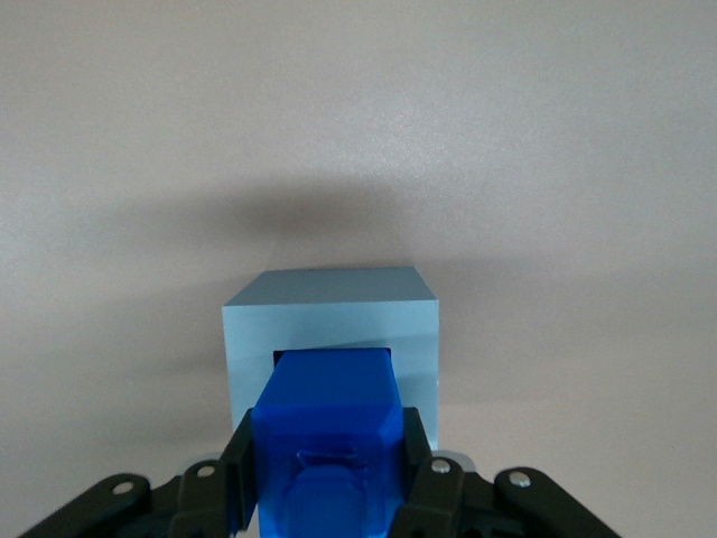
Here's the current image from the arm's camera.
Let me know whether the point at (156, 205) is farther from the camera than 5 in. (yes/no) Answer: Yes
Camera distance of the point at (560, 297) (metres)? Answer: About 0.265 m
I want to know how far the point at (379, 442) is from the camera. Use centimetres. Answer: About 12.8 cm
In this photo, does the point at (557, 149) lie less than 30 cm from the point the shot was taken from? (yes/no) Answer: Yes
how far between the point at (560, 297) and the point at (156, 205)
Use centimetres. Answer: About 24.9 cm
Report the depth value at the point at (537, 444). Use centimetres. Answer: About 28.2 cm
